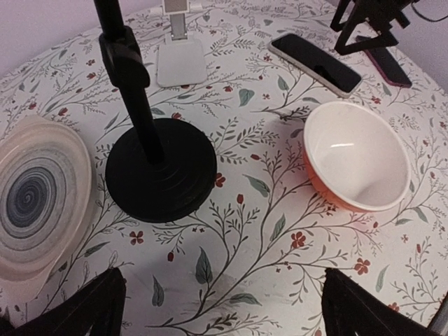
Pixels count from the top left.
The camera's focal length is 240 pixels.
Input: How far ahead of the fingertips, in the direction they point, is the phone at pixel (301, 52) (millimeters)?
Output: The phone at pixel (301, 52): 316 millimeters.
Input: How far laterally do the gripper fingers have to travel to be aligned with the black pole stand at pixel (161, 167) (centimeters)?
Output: My estimate is 5.6 centimeters to the left.
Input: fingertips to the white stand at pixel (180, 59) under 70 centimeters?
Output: yes
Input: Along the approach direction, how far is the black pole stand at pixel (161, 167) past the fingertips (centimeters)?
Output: Approx. 12.9 centimeters.
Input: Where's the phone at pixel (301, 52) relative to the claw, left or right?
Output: Right!
